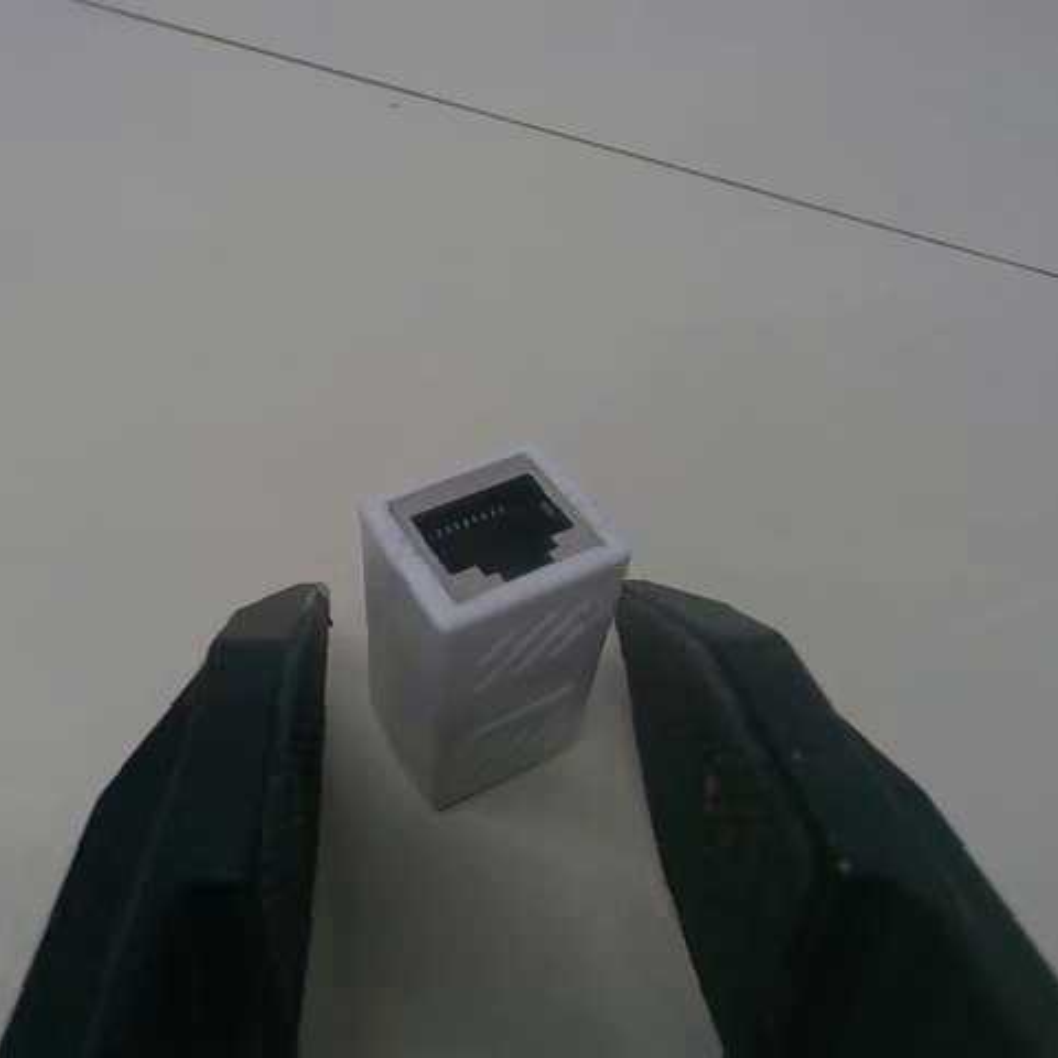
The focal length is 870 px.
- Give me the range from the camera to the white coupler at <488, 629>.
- 7.7 cm
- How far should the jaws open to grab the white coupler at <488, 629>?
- 3.0 cm
